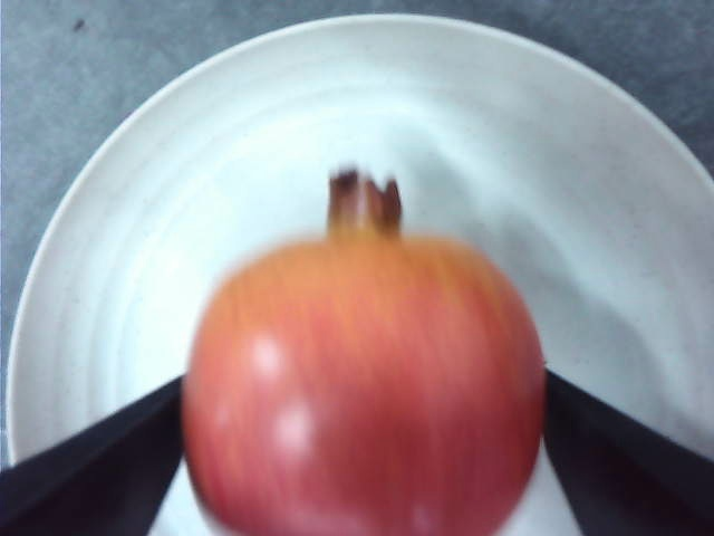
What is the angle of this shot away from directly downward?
13°.

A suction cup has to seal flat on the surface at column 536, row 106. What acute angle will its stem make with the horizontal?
45°.

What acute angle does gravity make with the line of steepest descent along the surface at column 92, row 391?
58°.

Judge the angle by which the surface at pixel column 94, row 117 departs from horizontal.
0°.

